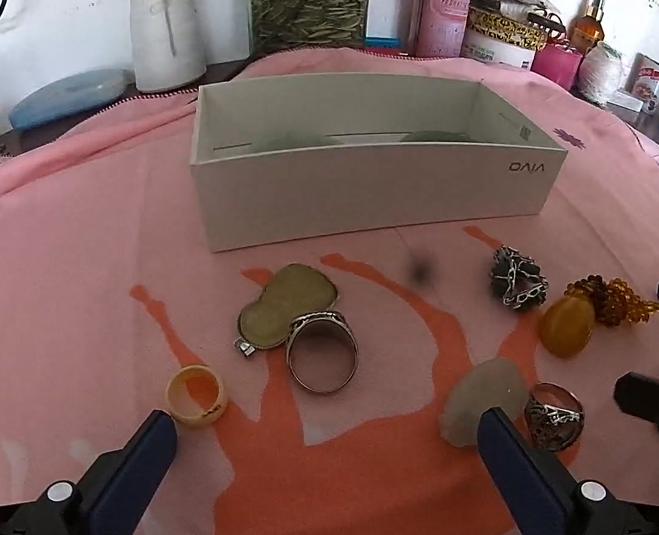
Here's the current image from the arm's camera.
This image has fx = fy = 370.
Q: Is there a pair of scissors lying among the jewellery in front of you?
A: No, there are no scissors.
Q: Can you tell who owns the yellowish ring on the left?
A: No, I can't tell who owns it.
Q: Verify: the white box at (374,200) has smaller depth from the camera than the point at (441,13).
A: Yes.
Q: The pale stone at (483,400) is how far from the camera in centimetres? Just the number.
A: 11.5
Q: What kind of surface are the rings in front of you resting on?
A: They are resting on a pink cloth with an orange-red pattern.
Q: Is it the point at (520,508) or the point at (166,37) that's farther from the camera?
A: point at (166,37)
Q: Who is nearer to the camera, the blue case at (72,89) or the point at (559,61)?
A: blue case
